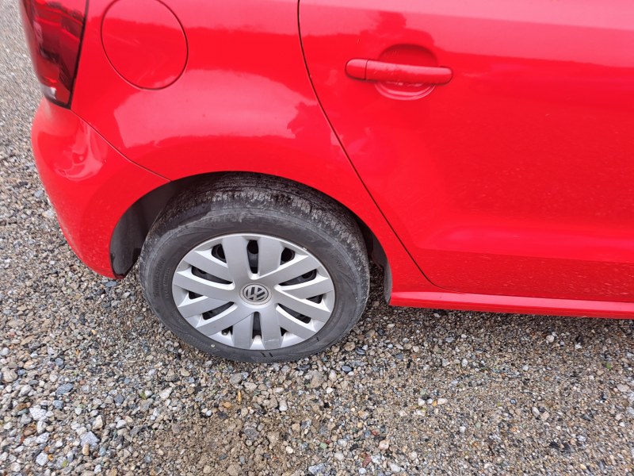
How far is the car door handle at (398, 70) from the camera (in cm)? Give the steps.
Endpoints: (345, 68), (451, 79)
Actual size ≈ 18.1 cm
Size in the image = √((451 - 345)² + (79 - 68)²) = 107 px
Focal length ≈ 440 px
Distance from the camera = focal length · actual size / size in the image = 440 · 18.1 / 107 = 74.4 cm
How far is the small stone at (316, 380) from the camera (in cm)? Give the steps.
Endpoints: (315, 370), (315, 388)
Actual size ≈ 5.2 cm
Size in the image = 388 - 370 = 18 px
Distance from the camera = focal length · actual size / size in the image = 440 · 5.2 / 18 = 127.1 cm
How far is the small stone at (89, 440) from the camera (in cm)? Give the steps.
Endpoints: (80, 440), (98, 440)
Actual size ≈ 4.4 cm
Size in the image = 98 - 80 = 18 px
Distance from the camera = focal length · actual size / size in the image = 440 · 4.4 / 18 = 107.6 cm
